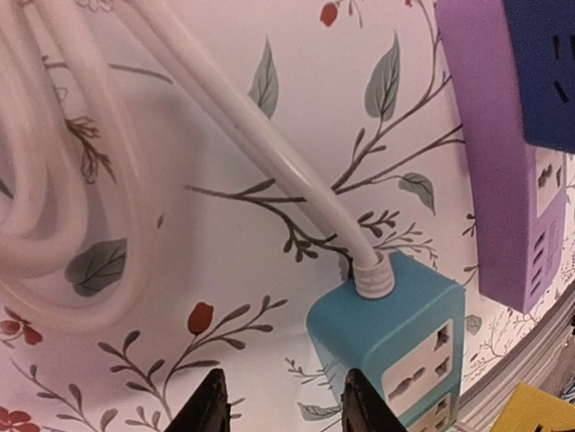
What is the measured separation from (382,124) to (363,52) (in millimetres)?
25

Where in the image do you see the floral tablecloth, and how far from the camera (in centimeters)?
(228, 275), 9.9 centimeters

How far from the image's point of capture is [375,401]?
0.07 m

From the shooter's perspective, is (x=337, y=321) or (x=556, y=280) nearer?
(x=337, y=321)

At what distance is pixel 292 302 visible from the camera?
11.2cm

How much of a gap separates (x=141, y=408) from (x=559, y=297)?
1.231ft

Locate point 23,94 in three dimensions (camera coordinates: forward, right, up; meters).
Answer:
(0.062, -0.063, 0.029)

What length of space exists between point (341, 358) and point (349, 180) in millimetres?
56

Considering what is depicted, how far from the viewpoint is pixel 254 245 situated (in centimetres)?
10.0

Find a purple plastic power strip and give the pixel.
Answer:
(494,175)

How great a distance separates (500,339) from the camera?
209mm

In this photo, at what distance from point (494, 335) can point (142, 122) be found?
9.57 inches

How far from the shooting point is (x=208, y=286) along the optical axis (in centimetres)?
9.7

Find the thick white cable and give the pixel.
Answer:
(268, 145)

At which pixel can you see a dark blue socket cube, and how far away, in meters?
(559,64), 0.075 meters

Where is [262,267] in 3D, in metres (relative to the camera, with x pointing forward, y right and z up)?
(0.103, -0.008, -0.016)

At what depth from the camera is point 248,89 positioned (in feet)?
0.29

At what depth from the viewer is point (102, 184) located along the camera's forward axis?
7.7 centimetres

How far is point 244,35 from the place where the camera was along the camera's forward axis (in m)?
0.08

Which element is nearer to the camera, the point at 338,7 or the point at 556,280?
the point at 338,7
